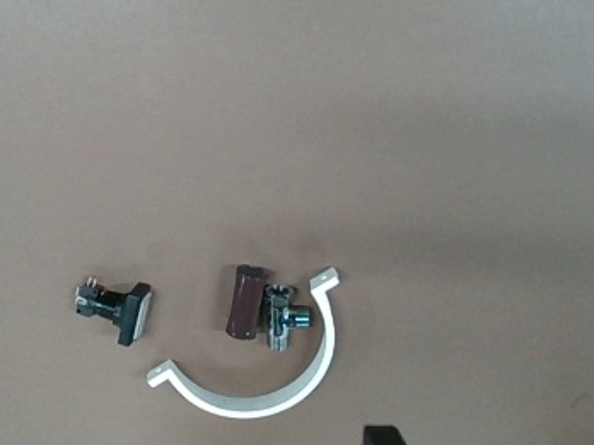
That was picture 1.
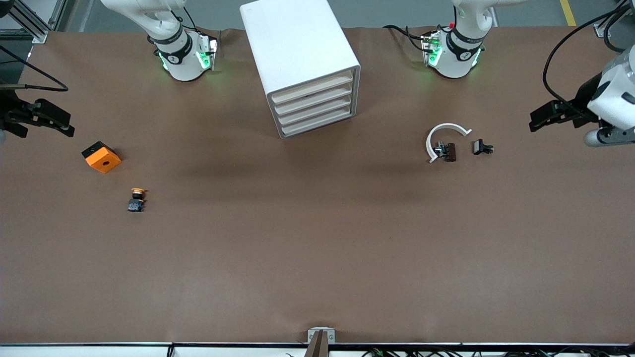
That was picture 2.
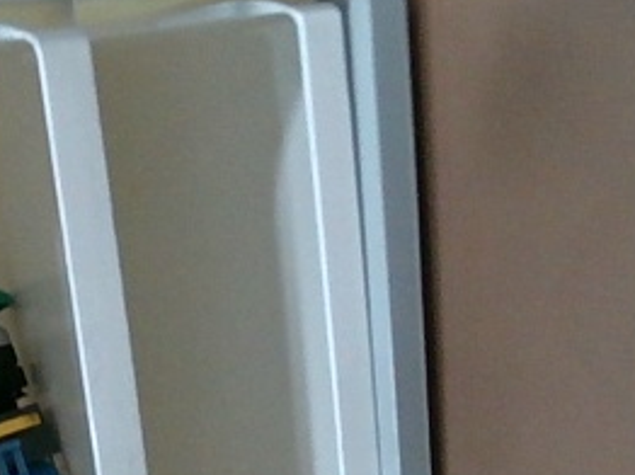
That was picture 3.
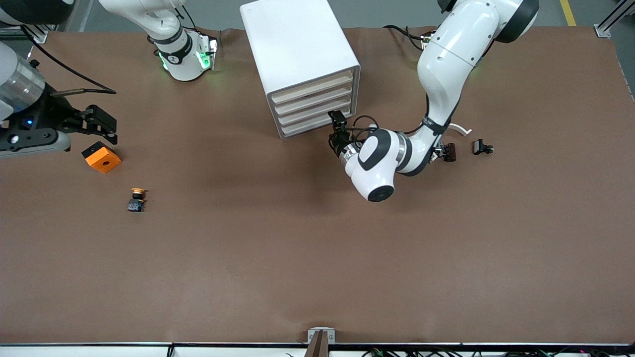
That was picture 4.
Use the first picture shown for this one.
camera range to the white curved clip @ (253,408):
623 mm
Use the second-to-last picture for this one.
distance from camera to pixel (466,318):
246 mm
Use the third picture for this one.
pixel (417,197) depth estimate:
255 mm
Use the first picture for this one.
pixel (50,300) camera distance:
586 mm
